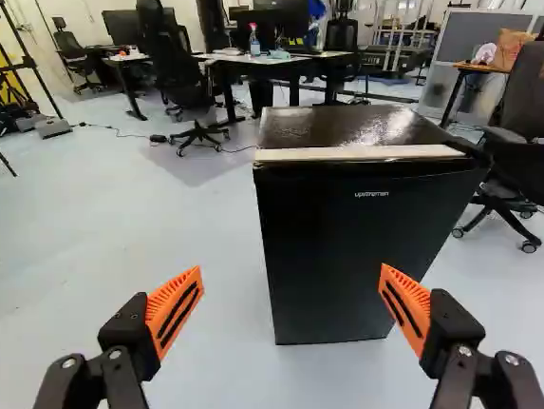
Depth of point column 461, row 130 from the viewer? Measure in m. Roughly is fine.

Its depth is about 2.65 m.

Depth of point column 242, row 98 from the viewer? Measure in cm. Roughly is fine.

It's 411 cm away.

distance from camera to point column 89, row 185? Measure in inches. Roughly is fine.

I'd estimate 78 in.

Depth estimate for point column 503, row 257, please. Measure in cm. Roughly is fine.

The depth is 112 cm.

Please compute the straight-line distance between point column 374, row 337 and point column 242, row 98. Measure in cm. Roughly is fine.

Roughly 413 cm.

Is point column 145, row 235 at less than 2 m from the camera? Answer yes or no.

Yes

